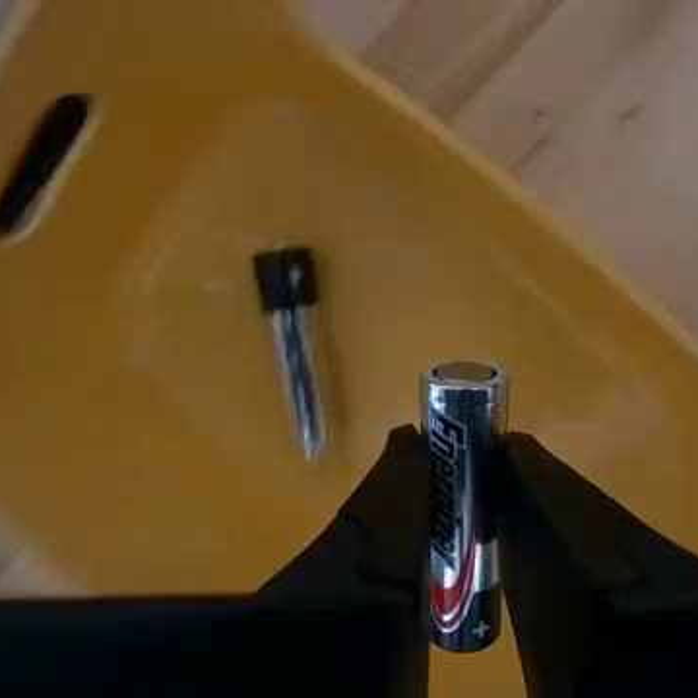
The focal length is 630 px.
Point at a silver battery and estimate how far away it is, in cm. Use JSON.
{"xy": [464, 508], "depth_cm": 9.5}
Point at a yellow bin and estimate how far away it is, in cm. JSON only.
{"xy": [689, 446], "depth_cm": 14.3}
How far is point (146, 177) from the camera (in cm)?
13.8
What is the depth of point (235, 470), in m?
0.157
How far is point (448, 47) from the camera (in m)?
0.137
